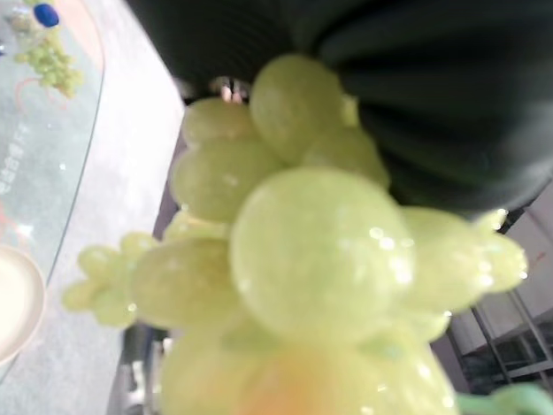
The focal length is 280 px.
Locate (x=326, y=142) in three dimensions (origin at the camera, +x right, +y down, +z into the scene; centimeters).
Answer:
(1.1, -1.5, 6.3)

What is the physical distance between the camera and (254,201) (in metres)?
0.06

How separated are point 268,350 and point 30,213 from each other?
2.220 feet

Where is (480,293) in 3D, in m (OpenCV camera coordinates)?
(0.046, 0.019, 0.060)

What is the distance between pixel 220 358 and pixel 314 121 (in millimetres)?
54

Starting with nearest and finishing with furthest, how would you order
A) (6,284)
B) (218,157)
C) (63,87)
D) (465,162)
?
(465,162) → (218,157) → (6,284) → (63,87)

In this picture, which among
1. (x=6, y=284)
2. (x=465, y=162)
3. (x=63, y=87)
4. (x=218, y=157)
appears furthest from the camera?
(x=63, y=87)

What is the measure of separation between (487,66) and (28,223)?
703 millimetres

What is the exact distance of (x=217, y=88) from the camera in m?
0.08

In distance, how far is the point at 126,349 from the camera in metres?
0.21

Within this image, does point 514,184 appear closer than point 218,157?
Yes

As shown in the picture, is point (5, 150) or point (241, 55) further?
point (5, 150)

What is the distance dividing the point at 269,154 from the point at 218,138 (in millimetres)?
15

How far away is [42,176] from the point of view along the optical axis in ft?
1.89

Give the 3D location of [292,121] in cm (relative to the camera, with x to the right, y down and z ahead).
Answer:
(0.4, -1.9, 6.4)

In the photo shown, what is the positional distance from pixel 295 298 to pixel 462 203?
40 mm

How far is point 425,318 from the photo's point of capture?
67mm

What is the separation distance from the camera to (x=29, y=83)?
583mm

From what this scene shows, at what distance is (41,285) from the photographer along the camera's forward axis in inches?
20.18

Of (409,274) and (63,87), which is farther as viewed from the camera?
(63,87)

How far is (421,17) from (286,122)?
3.1 cm

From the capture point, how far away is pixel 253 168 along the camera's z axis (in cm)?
7.0

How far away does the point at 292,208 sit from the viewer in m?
0.06
